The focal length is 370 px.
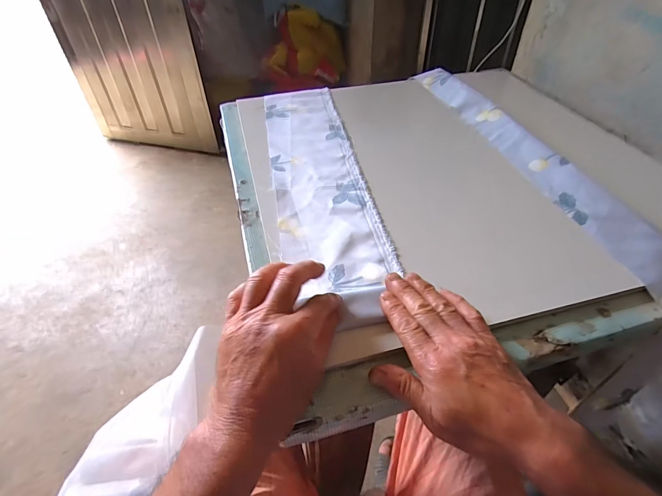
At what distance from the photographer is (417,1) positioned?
1.632m

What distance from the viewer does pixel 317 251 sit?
42.2 cm

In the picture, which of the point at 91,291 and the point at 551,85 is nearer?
the point at 551,85

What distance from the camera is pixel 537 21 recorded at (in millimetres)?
852

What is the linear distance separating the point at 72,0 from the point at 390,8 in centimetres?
127.7

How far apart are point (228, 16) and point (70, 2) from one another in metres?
0.602

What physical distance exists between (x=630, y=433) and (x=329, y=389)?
883mm

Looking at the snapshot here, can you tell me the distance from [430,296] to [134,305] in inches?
42.19

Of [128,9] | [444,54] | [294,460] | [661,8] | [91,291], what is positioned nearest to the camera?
[294,460]

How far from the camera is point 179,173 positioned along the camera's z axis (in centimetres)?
166.8

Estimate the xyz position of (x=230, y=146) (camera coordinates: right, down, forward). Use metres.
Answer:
(-0.168, -0.170, 0.621)

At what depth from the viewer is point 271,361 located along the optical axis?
0.868 feet

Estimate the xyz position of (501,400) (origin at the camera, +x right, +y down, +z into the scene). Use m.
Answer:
(0.122, 0.109, 0.266)

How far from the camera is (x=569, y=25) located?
791 millimetres

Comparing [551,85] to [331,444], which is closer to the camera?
[331,444]

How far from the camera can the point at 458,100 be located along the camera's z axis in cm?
68.8

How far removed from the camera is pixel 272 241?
17.23 inches

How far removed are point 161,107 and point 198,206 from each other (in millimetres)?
540

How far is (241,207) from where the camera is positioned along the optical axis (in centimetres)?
50.4

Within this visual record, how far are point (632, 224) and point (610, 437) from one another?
0.692m

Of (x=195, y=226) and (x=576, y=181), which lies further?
(x=195, y=226)

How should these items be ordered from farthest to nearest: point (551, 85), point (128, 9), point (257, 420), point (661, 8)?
1. point (128, 9)
2. point (551, 85)
3. point (661, 8)
4. point (257, 420)

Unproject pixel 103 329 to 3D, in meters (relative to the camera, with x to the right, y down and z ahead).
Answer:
(-0.656, 0.235, 1.074)
